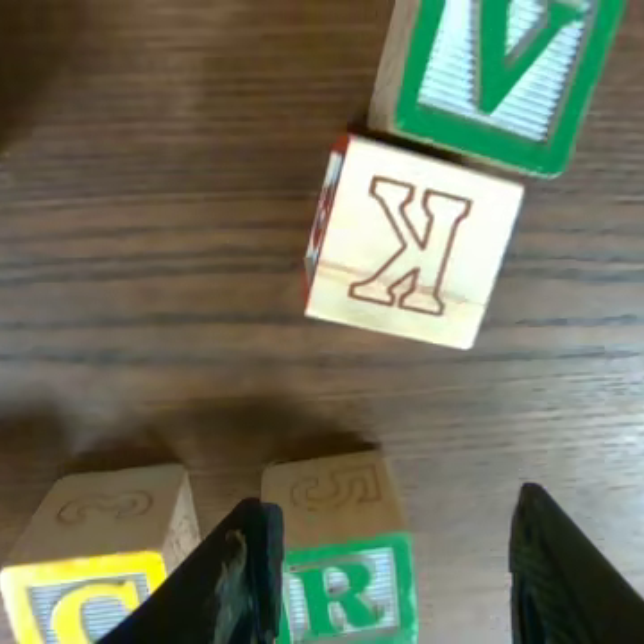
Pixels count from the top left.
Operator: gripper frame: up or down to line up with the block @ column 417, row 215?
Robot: Up.
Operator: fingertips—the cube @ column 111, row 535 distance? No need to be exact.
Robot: 0.05 meters.
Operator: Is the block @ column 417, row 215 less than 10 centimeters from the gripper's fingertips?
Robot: Yes.
